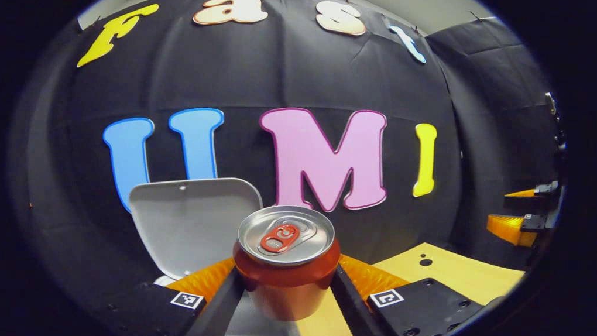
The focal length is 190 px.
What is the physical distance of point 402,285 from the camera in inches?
2.95

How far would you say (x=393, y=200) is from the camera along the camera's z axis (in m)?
0.557

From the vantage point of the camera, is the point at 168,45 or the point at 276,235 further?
the point at 168,45

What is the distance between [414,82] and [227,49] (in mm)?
666

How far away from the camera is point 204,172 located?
1.273ft

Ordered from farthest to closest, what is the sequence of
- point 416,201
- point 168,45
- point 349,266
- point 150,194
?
point 416,201, point 168,45, point 150,194, point 349,266

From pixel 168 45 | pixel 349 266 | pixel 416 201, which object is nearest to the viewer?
pixel 349 266

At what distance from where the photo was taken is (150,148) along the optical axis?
1.123 ft

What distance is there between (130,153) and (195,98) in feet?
0.748

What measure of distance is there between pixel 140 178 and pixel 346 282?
48.1cm

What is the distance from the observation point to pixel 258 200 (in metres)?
0.241

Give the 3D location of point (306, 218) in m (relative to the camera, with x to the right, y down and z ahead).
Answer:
(0.005, 0.036, 0.114)

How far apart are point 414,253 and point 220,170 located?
0.861 metres

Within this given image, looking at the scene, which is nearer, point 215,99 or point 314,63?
point 215,99

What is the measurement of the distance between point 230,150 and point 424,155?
2.134ft

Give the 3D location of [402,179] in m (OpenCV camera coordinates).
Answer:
(0.348, 0.043, 0.558)

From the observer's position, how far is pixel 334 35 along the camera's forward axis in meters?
0.457

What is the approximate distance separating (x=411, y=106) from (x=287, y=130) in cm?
47.1

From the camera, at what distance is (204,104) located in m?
0.376

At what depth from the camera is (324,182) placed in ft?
1.544

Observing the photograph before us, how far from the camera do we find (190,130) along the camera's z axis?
368 mm

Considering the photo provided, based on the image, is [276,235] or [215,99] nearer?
[276,235]

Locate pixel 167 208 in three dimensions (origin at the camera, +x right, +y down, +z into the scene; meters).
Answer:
(-0.179, 0.064, 0.205)
